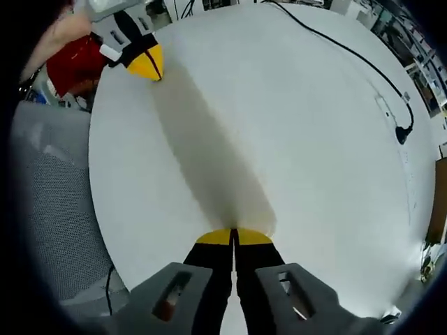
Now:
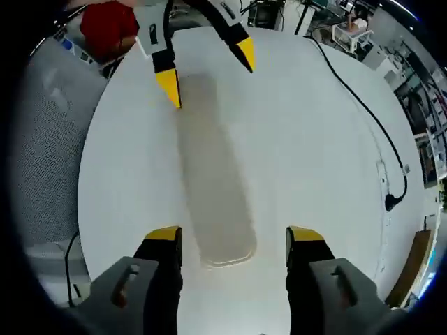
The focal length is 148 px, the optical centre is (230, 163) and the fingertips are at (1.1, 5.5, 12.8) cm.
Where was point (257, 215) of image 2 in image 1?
[266, 186]
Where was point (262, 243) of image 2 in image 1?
[280, 215]
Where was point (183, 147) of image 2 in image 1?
[169, 132]
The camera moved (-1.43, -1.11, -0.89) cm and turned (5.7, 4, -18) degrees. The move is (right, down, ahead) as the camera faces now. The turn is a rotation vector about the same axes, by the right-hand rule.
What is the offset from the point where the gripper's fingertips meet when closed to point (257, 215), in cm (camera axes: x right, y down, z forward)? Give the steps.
Match in image 1: (266, 186)
Lens distortion: too large to triangulate
Depth ≈ 16.2 cm
Right of the camera ≈ 3.1 cm
Down from the camera ≈ 6.0 cm
Offset = (right, down, depth) − fingertips = (3.1, 6.0, 16.2) − (1.1, 5.5, 12.8) = (2.0, 0.5, 3.4) cm
Between the fingers? no
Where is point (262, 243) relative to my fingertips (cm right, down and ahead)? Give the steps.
Match in image 1: (280, 215)
Lens distortion: too large to triangulate
Depth ≈ 15.2 cm
Right of the camera ≈ 3.7 cm
Down from the camera ≈ 9.3 cm
Offset = (right, down, depth) − fingertips = (3.7, 9.3, 15.2) − (1.1, 5.5, 12.8) = (2.6, 3.8, 2.4) cm
Between the fingers? no
